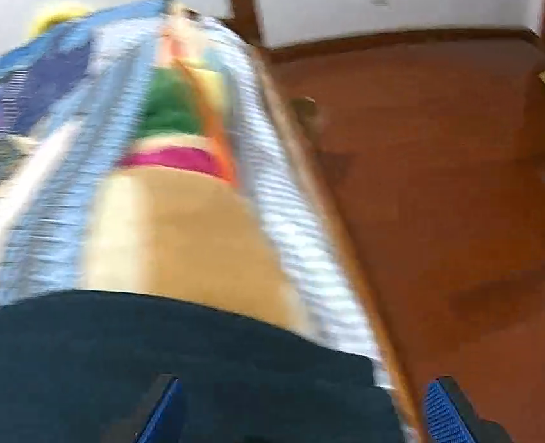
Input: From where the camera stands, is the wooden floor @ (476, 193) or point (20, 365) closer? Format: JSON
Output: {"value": "point (20, 365)"}
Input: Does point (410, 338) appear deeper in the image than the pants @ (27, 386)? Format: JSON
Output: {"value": true}
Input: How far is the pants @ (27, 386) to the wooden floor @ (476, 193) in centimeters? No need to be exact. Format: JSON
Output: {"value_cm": 102}
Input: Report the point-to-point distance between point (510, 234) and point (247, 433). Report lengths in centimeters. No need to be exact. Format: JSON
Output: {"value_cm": 90}
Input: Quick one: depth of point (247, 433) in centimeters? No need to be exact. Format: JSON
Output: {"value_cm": 14}
